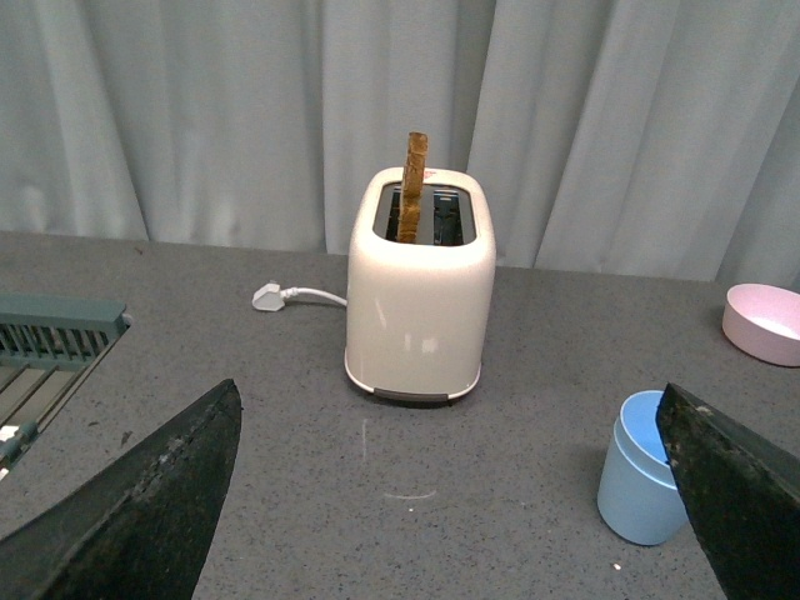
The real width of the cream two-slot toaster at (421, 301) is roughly 0.125 metres.
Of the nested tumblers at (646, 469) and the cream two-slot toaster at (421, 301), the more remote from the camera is the cream two-slot toaster.
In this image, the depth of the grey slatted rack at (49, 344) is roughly 0.608 metres.
